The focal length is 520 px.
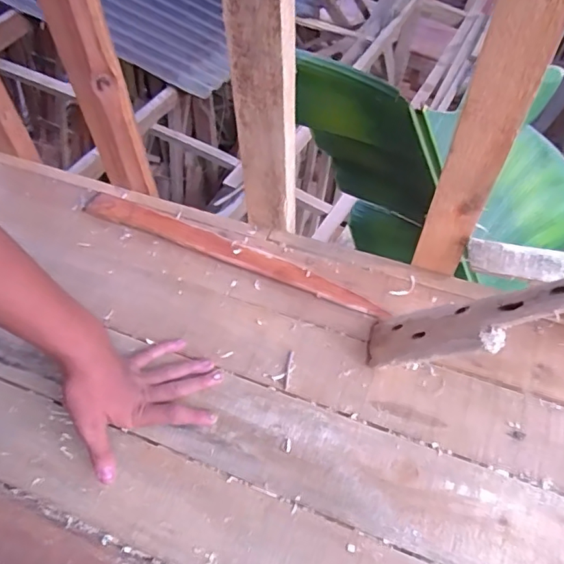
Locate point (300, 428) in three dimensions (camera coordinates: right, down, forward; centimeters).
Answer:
(1.8, 14.1, 50.0)

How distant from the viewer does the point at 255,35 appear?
0.439 m

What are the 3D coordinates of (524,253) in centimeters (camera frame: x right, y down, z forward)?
(22.7, -2.7, 48.5)

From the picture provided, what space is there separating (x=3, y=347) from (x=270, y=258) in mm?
316

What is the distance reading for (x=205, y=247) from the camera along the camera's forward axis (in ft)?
2.044

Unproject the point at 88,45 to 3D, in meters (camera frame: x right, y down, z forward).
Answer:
(-0.199, -0.243, 0.532)

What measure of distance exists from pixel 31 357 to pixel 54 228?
191 millimetres

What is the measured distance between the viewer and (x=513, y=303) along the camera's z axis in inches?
14.28

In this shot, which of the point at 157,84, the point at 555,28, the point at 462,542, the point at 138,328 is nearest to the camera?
the point at 555,28

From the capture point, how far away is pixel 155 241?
0.642 meters

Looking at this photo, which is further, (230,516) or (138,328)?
(138,328)

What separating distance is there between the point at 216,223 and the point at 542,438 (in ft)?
1.399

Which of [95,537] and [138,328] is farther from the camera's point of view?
[138,328]

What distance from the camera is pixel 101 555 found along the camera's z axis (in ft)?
1.489

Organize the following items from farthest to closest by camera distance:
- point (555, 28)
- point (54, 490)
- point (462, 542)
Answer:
point (54, 490) → point (462, 542) → point (555, 28)

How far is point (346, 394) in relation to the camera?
0.516 meters

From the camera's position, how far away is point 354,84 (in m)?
0.741

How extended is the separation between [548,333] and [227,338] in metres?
0.334

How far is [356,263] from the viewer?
598mm

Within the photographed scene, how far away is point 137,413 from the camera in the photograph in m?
0.491

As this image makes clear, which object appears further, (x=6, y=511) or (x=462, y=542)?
(x=6, y=511)

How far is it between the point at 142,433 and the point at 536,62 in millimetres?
463
